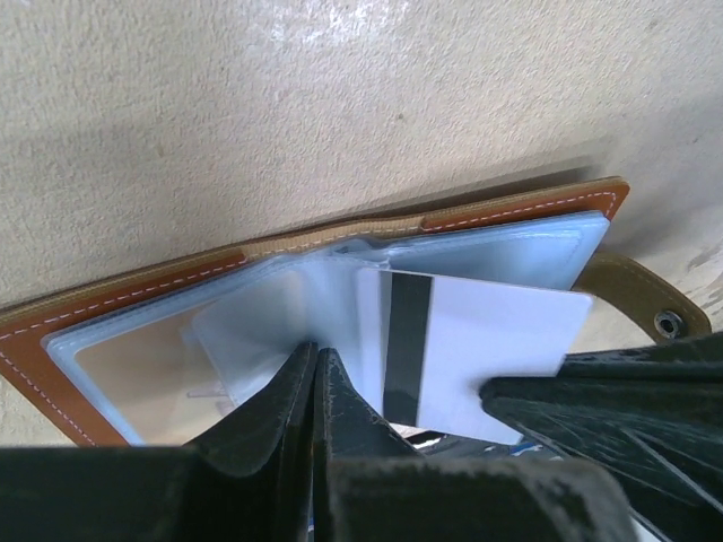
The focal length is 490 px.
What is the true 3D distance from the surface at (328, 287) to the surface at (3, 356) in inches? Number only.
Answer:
2.9
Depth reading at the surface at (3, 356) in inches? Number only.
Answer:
3.8
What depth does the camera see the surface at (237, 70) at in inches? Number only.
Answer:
3.2
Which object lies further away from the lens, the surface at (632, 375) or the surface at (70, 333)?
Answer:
surface at (632, 375)
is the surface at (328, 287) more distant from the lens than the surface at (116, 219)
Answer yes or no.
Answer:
yes
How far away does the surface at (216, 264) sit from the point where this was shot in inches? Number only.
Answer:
4.2
